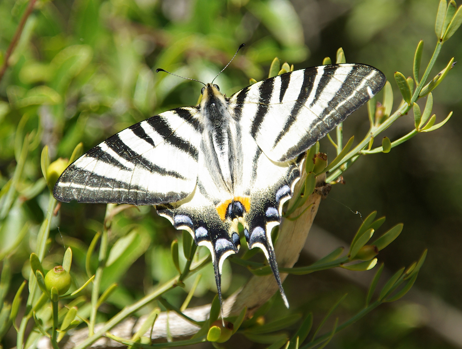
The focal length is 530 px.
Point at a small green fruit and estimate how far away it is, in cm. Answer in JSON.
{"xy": [58, 280], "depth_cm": 9.9}
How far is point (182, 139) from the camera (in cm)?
13.8
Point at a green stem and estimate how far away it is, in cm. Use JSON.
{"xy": [385, 124], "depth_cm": 10.3}
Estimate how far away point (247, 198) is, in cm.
12.8
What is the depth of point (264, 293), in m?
0.11
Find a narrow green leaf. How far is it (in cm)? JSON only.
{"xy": [274, 325], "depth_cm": 11.1}
